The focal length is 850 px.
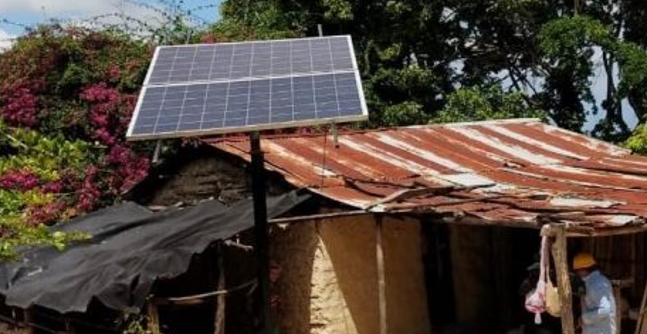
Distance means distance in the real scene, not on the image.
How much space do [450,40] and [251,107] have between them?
1552 cm

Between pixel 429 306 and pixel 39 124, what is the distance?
9707 mm

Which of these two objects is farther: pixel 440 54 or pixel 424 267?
pixel 440 54

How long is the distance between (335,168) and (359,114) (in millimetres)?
5962

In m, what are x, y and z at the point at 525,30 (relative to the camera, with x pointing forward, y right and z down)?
(20.95, 4.88, -3.29)

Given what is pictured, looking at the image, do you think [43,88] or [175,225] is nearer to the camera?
[175,225]

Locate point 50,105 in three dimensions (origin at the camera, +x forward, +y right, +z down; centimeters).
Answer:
(1781, -583, -131)

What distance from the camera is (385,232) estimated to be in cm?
1121

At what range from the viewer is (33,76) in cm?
1789

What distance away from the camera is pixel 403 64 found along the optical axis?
19.9 m

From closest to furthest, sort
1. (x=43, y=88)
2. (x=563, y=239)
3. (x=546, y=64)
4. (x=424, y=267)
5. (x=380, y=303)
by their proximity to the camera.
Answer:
(x=563, y=239) < (x=380, y=303) < (x=424, y=267) < (x=43, y=88) < (x=546, y=64)

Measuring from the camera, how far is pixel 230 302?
11086mm

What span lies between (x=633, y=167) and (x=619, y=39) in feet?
23.6

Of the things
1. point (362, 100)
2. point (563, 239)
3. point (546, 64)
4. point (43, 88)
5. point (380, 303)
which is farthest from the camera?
point (546, 64)

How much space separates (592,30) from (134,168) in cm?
1027

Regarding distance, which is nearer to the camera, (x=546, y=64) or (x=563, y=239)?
(x=563, y=239)

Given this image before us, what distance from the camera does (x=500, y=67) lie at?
864 inches

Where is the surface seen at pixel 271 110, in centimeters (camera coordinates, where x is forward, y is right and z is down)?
(584, -36, -39)

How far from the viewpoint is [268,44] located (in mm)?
7594

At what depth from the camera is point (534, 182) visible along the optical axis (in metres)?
11.8

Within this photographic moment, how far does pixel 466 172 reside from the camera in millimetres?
12286

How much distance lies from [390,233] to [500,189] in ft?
4.99

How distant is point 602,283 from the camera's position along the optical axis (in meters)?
8.63
